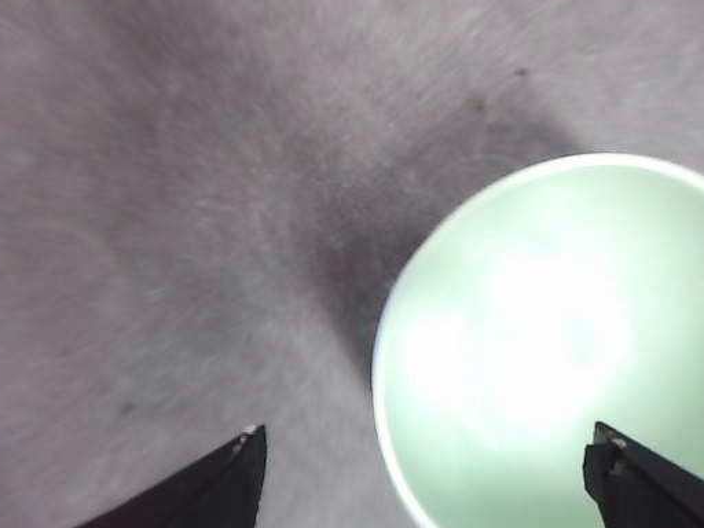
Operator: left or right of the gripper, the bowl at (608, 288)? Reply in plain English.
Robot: Pretty sure it's right.
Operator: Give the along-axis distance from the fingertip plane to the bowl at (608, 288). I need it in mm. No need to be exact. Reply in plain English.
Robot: Around 137 mm forward.
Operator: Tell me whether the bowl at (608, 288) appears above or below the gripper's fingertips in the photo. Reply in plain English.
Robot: In the photo, the bowl at (608, 288) is above the gripper's fingertips.
